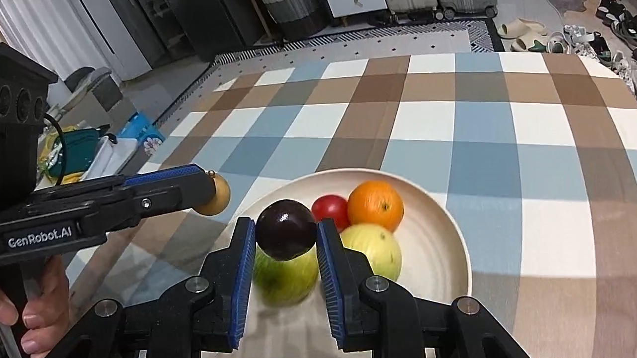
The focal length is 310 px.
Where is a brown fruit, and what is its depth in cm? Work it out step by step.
Position in the image: (216, 199)
Endpoints: (206, 216), (223, 177)
Size in the image = √((223 - 206)² + (216 - 177)²) = 43 px
Actual size ≈ 2.6 cm
Distance from the camera = focal length × actual size / size in the image = 310 × 2.6 / 43 = 18.7 cm
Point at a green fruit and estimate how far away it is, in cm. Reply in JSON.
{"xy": [286, 278], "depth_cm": 18.0}
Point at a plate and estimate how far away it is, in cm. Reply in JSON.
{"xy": [444, 256], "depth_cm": 17.5}
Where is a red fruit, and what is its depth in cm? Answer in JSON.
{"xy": [330, 209], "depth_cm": 22.1}
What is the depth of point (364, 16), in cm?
168.1
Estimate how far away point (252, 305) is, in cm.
21.4
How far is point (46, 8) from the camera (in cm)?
234.8
